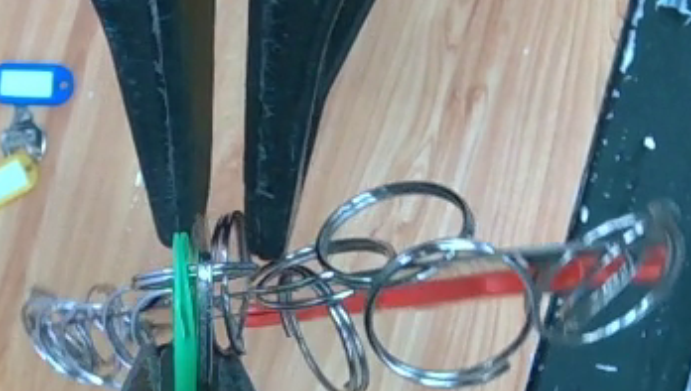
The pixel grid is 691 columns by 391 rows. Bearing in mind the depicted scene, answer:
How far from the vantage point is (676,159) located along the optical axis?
1.395 ft

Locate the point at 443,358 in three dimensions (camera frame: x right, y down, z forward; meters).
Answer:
(0.045, 0.078, 0.417)

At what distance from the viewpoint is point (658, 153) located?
427mm

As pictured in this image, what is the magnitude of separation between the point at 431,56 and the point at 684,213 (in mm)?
137

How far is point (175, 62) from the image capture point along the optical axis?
0.114 meters

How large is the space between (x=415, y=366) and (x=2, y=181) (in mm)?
236

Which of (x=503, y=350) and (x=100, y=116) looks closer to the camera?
(x=503, y=350)

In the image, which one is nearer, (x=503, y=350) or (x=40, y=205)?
(x=503, y=350)

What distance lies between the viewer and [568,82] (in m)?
0.438

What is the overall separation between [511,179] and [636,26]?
3.62 inches

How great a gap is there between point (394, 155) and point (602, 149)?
96 mm

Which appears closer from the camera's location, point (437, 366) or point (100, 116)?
point (437, 366)

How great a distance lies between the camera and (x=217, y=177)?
1.436ft

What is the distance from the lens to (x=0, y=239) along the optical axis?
0.440 meters

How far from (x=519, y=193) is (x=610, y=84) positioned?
0.220 ft

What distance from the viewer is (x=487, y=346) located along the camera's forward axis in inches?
16.42

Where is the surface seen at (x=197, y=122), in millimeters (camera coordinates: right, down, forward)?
(-22, -11, 126)

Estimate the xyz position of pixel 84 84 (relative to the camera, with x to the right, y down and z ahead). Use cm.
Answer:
(-14.1, -6.0, 45.3)

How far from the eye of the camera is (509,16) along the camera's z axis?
0.445m

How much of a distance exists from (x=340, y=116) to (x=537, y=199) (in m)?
0.102

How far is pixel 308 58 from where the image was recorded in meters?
0.112
